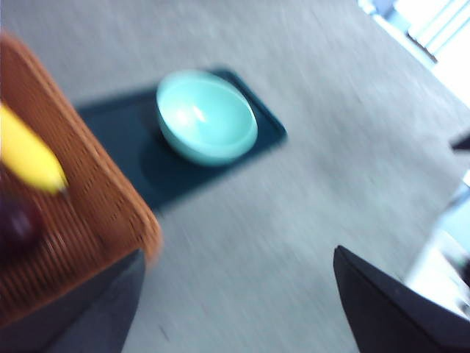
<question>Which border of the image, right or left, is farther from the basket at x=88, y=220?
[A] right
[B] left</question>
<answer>[A]</answer>
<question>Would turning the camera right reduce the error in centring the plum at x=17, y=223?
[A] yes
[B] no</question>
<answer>[B]</answer>
